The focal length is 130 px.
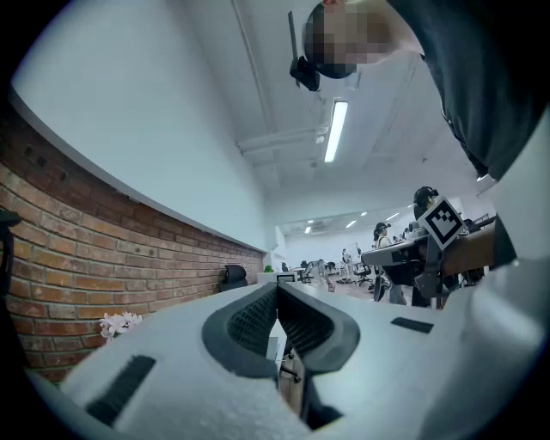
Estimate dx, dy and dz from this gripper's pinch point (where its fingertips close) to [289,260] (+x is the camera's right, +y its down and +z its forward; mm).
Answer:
(600, 1684, 5159)

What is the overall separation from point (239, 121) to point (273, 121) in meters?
0.59

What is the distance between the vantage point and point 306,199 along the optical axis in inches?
130.72

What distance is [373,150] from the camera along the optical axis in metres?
2.64

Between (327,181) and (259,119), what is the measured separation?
241.9 centimetres

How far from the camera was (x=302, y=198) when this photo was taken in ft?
11.00

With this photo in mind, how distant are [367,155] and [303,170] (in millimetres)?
1764

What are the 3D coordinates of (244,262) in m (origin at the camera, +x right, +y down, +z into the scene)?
(-0.452, 0.650, 1.871)

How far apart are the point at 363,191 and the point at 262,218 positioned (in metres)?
2.83

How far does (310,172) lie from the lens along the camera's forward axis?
10.428 ft

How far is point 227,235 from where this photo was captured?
1.21 metres

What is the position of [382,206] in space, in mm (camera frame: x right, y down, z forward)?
(2953, -347, 2943)

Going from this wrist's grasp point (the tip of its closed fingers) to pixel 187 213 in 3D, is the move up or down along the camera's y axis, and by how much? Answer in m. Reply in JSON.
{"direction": "up", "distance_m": 0.090}

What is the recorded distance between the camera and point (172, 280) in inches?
25.08

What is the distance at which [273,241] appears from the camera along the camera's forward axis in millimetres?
3119

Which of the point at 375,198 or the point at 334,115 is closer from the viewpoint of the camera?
the point at 334,115

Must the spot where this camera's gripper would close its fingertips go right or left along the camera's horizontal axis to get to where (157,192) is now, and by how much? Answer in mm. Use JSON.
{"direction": "left", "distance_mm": 584}

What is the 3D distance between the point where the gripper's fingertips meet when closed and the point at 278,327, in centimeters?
79.2

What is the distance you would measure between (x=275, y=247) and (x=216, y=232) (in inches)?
89.12

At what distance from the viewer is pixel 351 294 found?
299.1 centimetres

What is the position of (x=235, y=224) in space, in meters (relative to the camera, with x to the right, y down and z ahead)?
(-0.442, 0.061, 1.449)

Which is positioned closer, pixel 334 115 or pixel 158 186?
pixel 158 186

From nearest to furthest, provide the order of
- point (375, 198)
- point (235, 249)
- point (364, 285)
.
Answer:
point (235, 249), point (375, 198), point (364, 285)

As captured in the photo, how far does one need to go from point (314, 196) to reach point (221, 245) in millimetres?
2726

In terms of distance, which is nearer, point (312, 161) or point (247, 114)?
point (247, 114)

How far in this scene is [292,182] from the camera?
3.52m

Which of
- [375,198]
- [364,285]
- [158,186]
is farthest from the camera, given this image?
[364,285]
